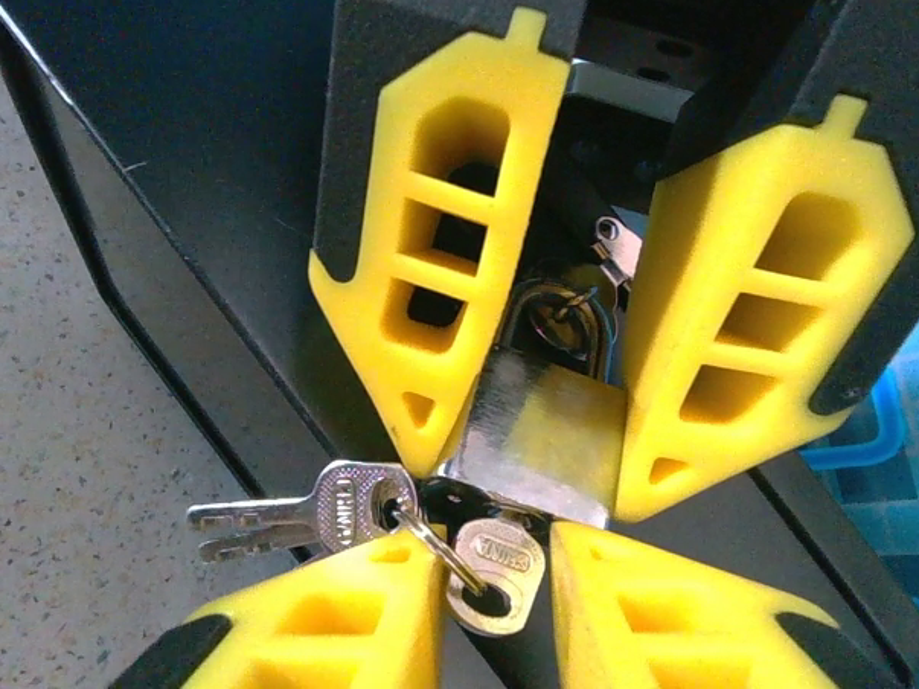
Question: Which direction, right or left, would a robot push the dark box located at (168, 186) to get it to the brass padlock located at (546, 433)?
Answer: right

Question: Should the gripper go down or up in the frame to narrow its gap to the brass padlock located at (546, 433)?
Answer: up

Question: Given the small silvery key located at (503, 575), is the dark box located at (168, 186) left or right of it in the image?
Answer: left

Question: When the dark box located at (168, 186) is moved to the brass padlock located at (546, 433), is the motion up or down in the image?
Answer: down

